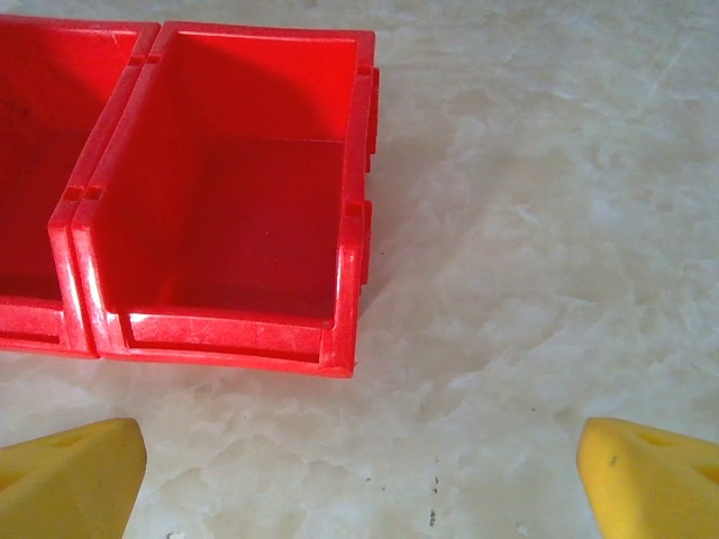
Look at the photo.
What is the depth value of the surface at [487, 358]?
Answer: 236 millimetres.
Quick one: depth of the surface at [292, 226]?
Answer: 272 millimetres.
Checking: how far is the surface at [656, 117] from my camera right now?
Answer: 322 millimetres.
